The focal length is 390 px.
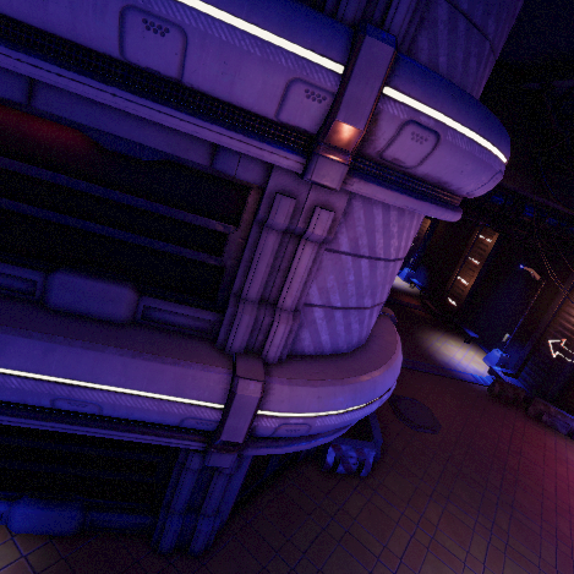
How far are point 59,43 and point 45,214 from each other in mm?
2302

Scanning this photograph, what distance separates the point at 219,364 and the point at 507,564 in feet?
33.2

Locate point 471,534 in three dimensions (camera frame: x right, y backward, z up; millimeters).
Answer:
(5149, -10761, -6835)

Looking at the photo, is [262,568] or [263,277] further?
[262,568]

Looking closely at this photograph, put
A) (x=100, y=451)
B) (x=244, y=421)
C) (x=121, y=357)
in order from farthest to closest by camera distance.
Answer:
1. (x=100, y=451)
2. (x=244, y=421)
3. (x=121, y=357)

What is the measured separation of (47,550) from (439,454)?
11462 mm

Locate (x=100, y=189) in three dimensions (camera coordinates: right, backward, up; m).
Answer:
(-2.56, -5.54, 1.37)

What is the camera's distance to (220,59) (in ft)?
13.2

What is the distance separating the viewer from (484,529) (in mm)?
11056

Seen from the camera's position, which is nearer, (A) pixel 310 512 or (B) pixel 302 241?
(B) pixel 302 241

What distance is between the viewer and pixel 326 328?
6921mm

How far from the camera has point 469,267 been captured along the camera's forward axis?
27591 mm

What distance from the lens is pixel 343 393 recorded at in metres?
6.60

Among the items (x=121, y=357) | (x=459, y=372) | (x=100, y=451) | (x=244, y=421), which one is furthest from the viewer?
(x=459, y=372)

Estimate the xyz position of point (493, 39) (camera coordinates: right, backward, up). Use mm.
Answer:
(3200, -5780, 3818)

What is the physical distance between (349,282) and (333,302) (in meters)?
0.45

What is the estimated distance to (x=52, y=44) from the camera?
4179mm

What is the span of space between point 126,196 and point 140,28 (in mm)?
2305

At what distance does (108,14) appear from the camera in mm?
3786

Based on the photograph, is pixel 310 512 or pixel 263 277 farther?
pixel 310 512

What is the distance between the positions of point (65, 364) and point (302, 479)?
7.56m

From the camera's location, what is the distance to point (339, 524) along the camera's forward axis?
974 centimetres

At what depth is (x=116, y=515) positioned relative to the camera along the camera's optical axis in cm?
787
